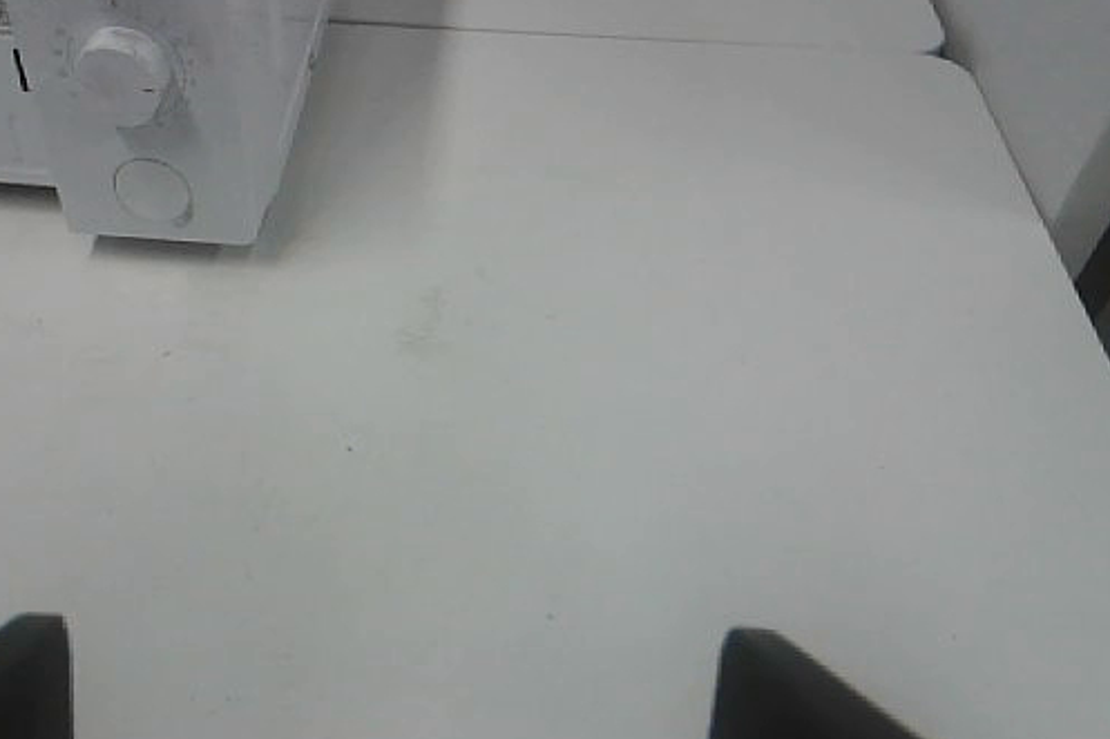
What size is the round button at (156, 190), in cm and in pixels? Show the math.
True size ≈ 3.6 cm
Edges: (114, 186), (191, 194)
Apparent size = √((191 − 114)² + (194 − 186)²) = 77 px
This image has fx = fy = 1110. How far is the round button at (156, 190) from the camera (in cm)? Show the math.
Depth = focal length × true size / apparent size = 1110 × 3.6 / 77 = 51.9 cm
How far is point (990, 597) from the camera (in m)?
0.414
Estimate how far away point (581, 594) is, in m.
0.412
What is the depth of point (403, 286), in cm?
52.9
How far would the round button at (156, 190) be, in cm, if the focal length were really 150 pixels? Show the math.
Depth = focal length × true size / apparent size = 150 × 3.6 / 77 = 7.0 cm
